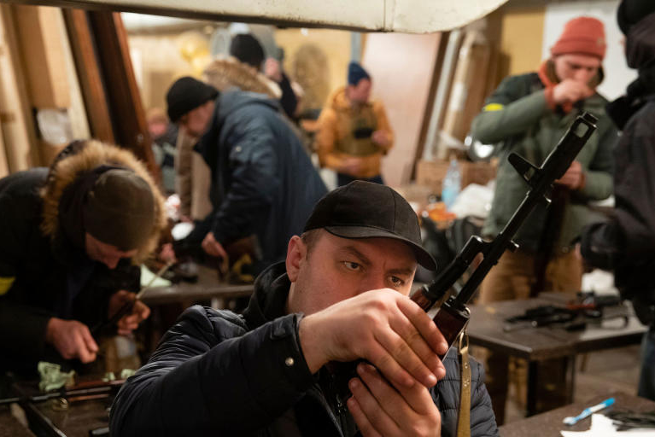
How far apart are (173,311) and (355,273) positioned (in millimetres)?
3513

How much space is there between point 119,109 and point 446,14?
4.61m

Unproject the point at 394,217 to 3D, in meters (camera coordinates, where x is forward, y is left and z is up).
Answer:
(1.48, -0.13, 0.00)

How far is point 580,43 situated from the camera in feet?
12.9

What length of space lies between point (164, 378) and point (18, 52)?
419cm

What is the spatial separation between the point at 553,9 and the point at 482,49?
1.00 m

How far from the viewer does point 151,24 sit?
11520mm

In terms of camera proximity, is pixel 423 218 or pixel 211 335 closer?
pixel 211 335

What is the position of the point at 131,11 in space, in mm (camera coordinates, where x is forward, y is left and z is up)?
(1114, 277, 293)

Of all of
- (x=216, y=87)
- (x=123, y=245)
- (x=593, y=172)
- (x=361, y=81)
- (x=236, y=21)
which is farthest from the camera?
(x=361, y=81)

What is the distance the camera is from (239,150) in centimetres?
412

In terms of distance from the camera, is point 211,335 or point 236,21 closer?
point 236,21

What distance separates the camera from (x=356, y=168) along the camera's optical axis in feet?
22.9

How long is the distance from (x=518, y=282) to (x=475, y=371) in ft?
8.70

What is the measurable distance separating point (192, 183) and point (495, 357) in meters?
2.41

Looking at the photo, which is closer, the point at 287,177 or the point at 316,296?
the point at 316,296

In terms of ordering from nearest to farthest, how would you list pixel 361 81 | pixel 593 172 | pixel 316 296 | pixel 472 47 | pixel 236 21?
1. pixel 236 21
2. pixel 316 296
3. pixel 593 172
4. pixel 361 81
5. pixel 472 47

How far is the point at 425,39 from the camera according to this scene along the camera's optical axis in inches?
345

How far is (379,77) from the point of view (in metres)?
9.27

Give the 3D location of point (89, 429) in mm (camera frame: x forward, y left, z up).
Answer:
(2195, 674, -598)

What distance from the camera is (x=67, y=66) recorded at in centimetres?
519

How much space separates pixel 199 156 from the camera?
16.7 feet

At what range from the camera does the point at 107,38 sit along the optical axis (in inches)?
213
